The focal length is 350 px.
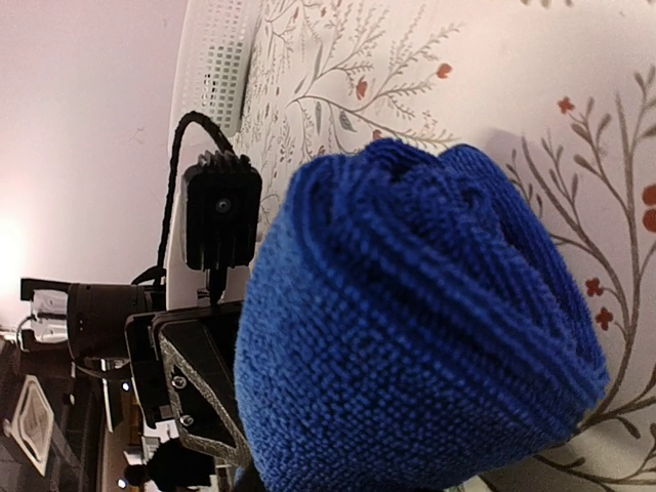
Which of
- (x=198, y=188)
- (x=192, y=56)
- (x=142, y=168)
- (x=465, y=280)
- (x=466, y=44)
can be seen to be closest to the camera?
(x=465, y=280)

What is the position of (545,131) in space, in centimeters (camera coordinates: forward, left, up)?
(6.7, -5.0, 2.6)

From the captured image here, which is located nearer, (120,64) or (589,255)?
(589,255)

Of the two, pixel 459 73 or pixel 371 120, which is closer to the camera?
pixel 459 73

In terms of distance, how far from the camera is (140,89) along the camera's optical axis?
25.34 inches

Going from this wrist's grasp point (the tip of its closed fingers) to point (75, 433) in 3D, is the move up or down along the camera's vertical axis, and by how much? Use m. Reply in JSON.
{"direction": "down", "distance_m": 2.618}

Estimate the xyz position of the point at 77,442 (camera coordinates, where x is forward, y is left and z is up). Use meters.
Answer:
(3.492, 3.565, -2.803)

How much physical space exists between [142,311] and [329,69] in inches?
7.74

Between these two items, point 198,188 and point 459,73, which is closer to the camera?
point 459,73

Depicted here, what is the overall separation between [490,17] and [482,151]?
41 millimetres

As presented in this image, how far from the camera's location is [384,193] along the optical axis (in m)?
0.054

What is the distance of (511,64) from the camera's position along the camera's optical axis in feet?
0.244

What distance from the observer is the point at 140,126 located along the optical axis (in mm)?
680

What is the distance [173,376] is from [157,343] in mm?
24

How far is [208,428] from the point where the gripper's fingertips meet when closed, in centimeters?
8.1

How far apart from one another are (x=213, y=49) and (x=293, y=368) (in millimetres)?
499

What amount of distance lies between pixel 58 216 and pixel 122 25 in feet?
1.556

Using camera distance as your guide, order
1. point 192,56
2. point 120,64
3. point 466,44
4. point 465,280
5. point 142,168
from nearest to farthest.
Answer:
point 465,280 < point 466,44 < point 192,56 < point 120,64 < point 142,168

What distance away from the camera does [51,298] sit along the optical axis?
0.645 ft

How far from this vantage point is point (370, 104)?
0.143 m

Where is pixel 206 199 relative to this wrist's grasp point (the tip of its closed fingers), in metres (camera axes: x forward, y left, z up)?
(0.054, 0.056, 0.072)

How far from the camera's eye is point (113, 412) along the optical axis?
0.956 meters

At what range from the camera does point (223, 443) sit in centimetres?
11.9

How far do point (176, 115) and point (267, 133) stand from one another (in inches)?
7.74

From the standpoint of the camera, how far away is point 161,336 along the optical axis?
138 mm

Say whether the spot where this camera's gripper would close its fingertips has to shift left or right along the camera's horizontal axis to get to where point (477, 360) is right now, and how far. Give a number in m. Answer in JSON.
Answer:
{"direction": "right", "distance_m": 0.021}

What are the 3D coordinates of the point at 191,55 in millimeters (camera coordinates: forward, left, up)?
(406, 189, 257)
